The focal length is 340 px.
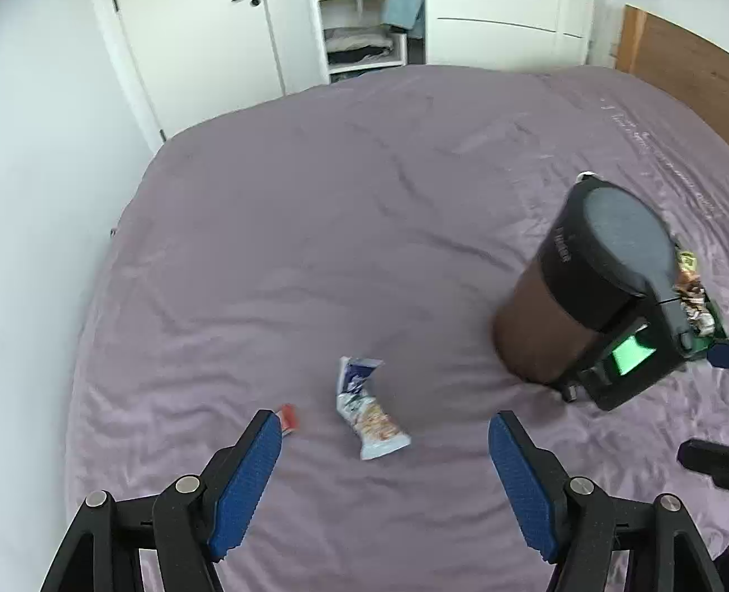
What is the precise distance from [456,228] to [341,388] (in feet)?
0.96

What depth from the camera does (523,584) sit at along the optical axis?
21.2cm

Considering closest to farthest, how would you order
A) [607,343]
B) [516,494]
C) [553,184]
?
[516,494] < [607,343] < [553,184]

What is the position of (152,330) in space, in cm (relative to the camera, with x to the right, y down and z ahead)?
(-31.4, 4.4, 43.5)

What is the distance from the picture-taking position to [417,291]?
0.43 metres

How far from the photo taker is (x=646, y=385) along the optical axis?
20.5cm

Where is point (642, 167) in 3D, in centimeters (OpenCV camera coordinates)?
(67.1, -33.8, 59.1)

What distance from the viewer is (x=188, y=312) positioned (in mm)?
448

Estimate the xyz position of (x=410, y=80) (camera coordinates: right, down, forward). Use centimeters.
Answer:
(12.8, -65.3, 88.1)

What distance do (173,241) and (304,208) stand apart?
9.92 inches

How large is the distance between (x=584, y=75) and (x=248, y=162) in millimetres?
1213

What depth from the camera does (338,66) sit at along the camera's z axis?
1.27m

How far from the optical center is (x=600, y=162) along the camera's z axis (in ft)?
1.95

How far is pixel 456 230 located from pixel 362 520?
0.40 m

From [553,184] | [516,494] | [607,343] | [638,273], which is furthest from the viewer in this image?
[553,184]

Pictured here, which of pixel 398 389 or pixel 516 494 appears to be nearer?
pixel 516 494

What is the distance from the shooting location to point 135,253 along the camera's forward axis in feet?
1.82

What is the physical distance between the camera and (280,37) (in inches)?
54.77

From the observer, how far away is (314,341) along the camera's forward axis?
1.317ft

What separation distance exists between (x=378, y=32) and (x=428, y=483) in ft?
5.42

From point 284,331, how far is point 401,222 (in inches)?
9.25

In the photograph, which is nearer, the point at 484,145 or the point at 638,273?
the point at 638,273

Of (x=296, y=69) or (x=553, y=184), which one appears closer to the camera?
(x=553, y=184)
